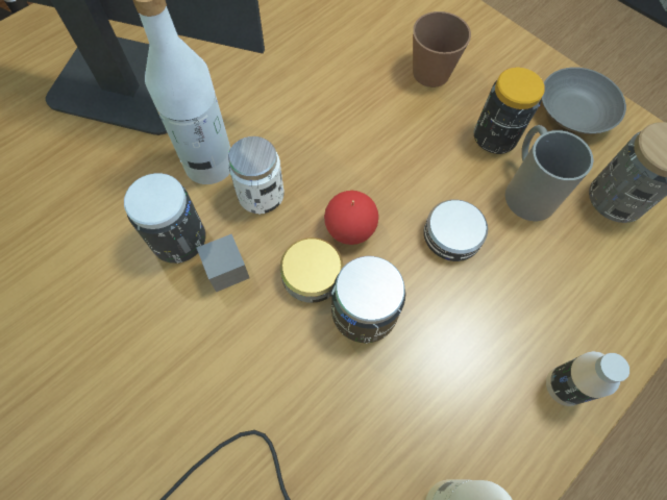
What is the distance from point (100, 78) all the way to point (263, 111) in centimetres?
25.7

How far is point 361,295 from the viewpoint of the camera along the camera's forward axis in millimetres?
590

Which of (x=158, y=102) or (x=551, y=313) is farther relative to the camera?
(x=551, y=313)

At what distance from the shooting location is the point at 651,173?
0.640 meters

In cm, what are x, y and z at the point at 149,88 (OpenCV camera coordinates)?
(-21.6, -19.0, 59.3)

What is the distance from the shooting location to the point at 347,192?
2.251 feet

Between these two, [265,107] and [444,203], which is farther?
[265,107]

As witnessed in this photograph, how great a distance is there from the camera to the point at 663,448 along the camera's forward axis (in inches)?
53.24

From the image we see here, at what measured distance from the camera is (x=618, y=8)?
203.6 cm

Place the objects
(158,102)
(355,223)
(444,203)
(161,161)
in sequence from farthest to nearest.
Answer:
(161,161) > (444,203) > (355,223) > (158,102)

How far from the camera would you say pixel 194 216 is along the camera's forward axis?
654 mm

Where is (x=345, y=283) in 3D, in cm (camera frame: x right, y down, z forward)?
(1.4, 4.0, 59.6)

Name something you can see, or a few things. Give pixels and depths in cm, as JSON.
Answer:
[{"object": "can", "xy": [455, 230], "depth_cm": 69.5}, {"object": "block", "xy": [223, 263], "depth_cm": 65.5}, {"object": "jar", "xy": [509, 109], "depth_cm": 69.9}]

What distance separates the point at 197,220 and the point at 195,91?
0.167 metres

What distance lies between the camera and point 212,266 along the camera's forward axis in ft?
2.142

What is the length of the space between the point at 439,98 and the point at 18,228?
0.674 meters

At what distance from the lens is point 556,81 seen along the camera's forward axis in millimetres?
830

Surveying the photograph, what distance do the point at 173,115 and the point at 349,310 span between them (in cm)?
31.9
